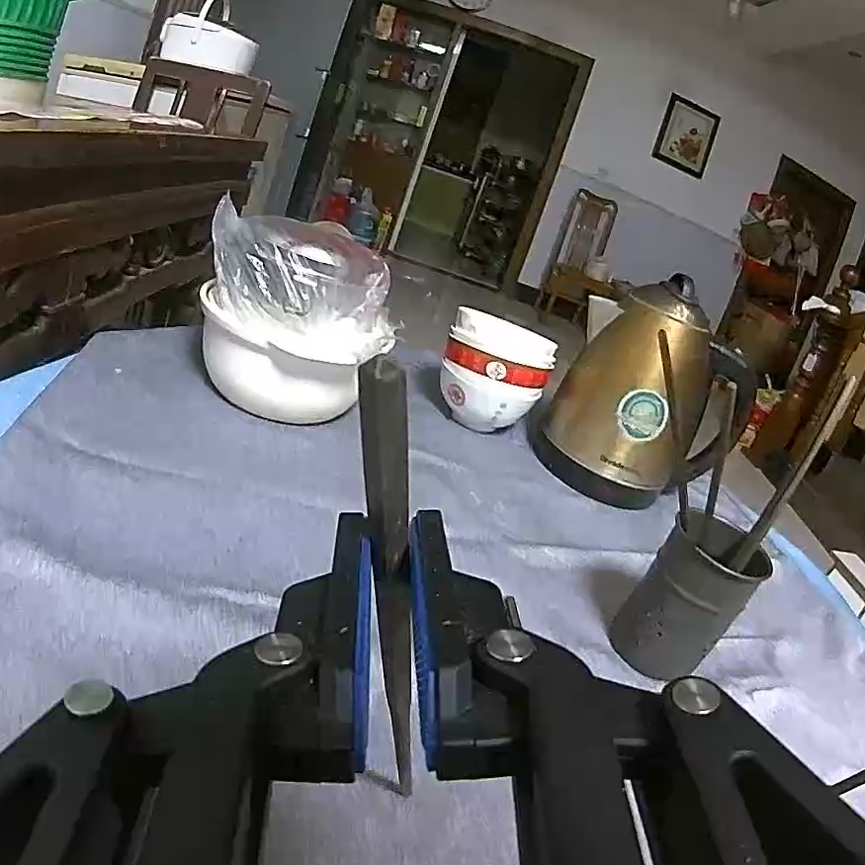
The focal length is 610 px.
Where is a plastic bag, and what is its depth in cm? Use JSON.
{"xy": [306, 290], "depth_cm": 47.2}
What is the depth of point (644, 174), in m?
4.336
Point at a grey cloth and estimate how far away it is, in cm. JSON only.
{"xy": [135, 531], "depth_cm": 33.8}
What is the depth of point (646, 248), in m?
4.510
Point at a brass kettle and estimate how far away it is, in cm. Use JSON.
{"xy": [603, 433], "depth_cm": 56.0}
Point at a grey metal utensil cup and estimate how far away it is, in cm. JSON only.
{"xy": [685, 602], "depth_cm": 32.8}
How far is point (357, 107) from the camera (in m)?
4.396
